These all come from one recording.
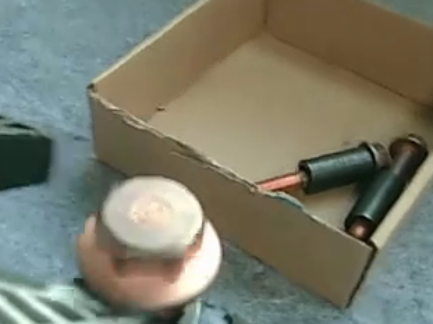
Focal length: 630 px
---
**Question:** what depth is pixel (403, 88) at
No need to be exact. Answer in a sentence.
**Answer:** I'd estimate 37 centimetres.

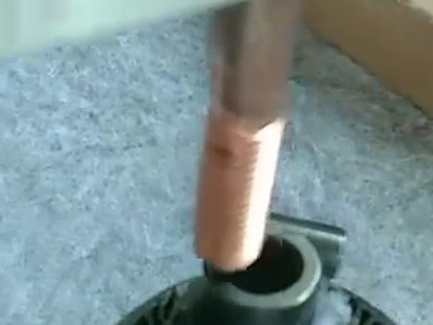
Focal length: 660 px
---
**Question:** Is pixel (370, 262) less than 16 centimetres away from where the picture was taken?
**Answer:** No

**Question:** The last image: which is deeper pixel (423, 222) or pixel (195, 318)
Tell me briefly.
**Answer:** pixel (423, 222)

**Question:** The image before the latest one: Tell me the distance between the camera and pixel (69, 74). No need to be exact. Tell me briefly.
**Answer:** About 39 centimetres.

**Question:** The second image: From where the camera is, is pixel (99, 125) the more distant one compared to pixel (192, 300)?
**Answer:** Yes

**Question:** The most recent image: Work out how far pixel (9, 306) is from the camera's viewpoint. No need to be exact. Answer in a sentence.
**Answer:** I'd say 22 centimetres.

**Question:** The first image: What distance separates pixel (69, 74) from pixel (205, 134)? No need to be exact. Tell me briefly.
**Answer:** Roughly 10 centimetres.

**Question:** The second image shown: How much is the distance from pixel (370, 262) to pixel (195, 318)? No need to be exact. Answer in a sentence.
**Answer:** I get 12 centimetres.

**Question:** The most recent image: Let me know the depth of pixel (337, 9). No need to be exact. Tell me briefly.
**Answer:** 25 centimetres.

